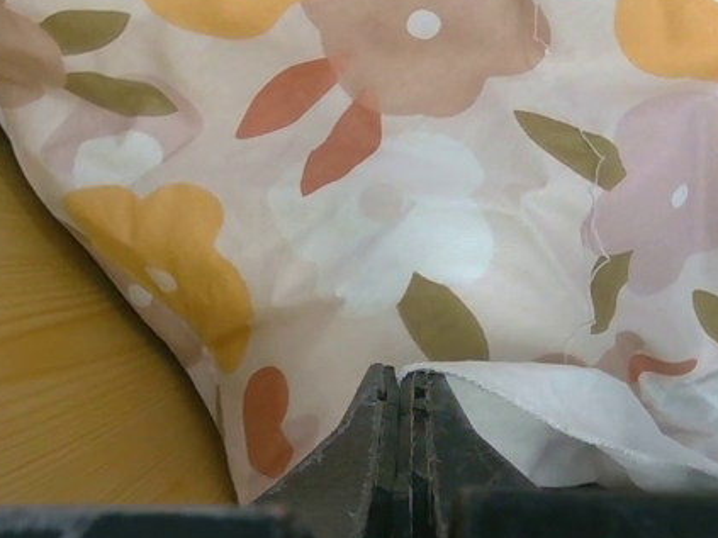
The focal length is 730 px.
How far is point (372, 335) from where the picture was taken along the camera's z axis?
200 mm

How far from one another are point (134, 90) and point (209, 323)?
7.5cm

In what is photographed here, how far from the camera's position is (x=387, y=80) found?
218 mm

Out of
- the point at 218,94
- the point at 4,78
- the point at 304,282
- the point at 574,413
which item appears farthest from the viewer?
the point at 4,78

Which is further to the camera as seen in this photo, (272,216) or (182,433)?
(182,433)

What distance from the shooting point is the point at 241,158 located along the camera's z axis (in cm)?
22.4

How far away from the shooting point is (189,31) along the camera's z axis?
0.21m

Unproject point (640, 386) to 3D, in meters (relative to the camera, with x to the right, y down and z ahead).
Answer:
(0.097, 0.040, 0.243)

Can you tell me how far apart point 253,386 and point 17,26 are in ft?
0.42

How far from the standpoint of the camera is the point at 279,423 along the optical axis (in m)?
0.21

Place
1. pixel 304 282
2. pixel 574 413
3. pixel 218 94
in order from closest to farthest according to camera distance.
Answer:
pixel 574 413
pixel 304 282
pixel 218 94

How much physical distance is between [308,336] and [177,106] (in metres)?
0.09

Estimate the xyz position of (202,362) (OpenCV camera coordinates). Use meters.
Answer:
(-0.051, 0.031, 0.248)

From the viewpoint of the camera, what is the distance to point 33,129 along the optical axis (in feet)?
0.80

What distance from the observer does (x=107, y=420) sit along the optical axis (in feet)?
0.68

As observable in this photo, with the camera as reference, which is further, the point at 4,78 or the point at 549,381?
the point at 4,78

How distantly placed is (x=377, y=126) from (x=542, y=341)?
0.261 ft

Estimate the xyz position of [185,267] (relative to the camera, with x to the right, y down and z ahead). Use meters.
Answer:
(-0.050, 0.000, 0.220)

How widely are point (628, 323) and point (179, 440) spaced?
142 millimetres

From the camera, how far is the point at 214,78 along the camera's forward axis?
22.4cm

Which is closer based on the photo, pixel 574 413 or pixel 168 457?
pixel 574 413

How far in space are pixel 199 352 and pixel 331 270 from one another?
7.0cm

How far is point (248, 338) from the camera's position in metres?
0.22
